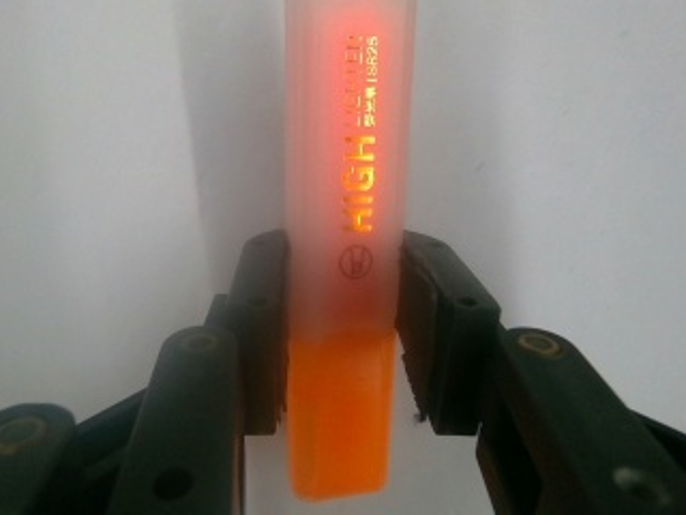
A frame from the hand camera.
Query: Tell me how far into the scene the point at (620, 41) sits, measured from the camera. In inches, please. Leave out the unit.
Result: 6.5
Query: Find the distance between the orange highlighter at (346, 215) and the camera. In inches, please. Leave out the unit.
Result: 3.3
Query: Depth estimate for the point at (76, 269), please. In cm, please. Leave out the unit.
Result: 11.9
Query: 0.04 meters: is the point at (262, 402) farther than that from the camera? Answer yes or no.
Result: yes
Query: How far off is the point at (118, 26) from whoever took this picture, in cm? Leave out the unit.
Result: 12.1
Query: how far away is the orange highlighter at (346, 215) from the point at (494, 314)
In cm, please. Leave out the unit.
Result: 2.9
